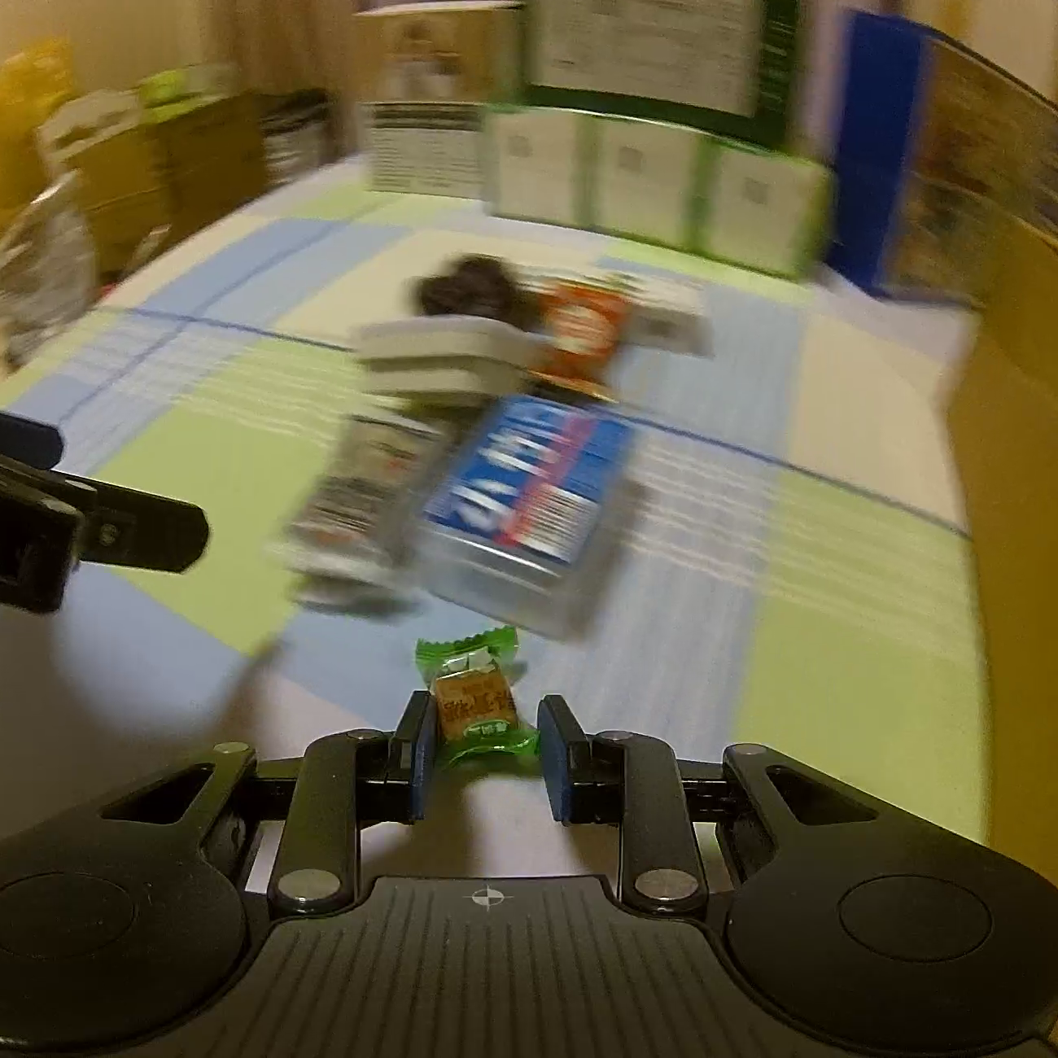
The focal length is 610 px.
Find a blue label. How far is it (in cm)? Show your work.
Location: (535, 479)
Opposite edges: (468, 449), (605, 500)
Apparent size = sqrt((605 - 468)^2 + (500 - 449)^2) = 146 px
Real size ≈ 4.9 cm
Depth = focal length * real size / apparent size = 610 * 4.9 / 146 = 20.5 cm
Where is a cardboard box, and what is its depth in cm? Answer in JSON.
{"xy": [97, 133], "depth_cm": 94.2}
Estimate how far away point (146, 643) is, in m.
0.189
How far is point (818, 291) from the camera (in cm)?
35.9
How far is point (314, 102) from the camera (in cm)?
115.0
